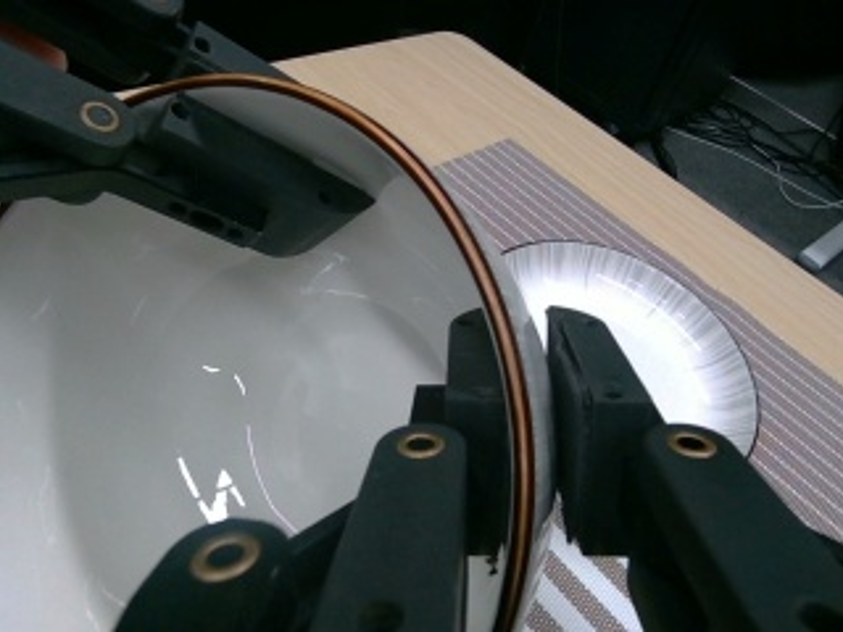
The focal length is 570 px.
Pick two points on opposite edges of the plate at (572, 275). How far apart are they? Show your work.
Real size ~ 16.9 cm
Opposite edges: (515, 250), (755, 403)
Size in the image = sqrt((755 - 515)**2 + (403 - 250)**2) = 285 px
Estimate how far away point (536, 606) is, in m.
0.26
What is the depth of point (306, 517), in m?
0.14
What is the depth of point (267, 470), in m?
0.14
